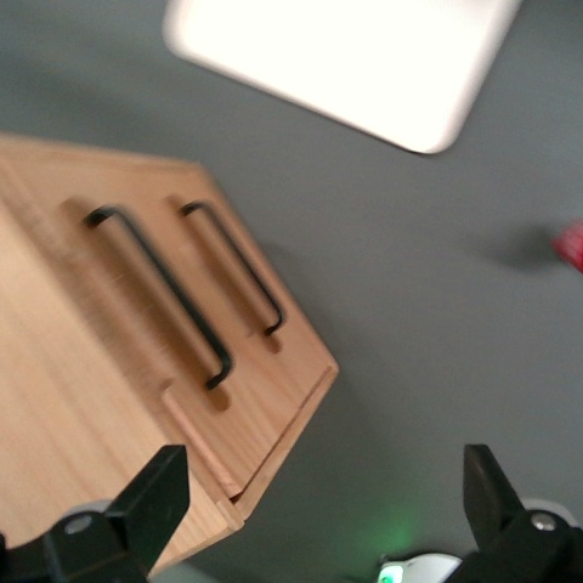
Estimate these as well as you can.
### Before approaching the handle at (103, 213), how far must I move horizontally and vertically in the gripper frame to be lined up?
left 18 centimetres, up 9 centimetres

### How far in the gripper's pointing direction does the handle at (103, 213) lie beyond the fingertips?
22 centimetres

